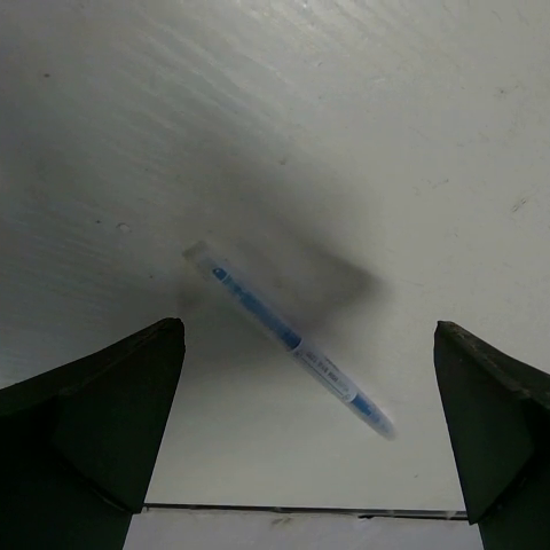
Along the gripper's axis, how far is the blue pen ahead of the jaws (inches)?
0.4
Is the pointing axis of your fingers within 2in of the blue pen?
Yes
